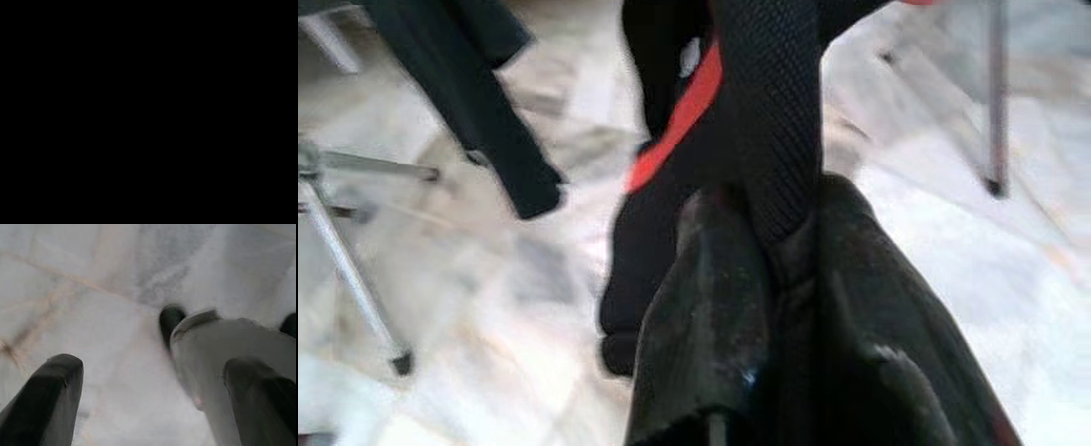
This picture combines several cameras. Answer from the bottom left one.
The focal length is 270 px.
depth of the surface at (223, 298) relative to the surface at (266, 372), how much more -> About 20.3 inches.
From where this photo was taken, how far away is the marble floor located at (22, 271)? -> About 23.5 inches.
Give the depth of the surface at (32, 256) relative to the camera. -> About 23.4 inches.
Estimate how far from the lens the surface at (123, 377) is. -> About 24.4 inches.
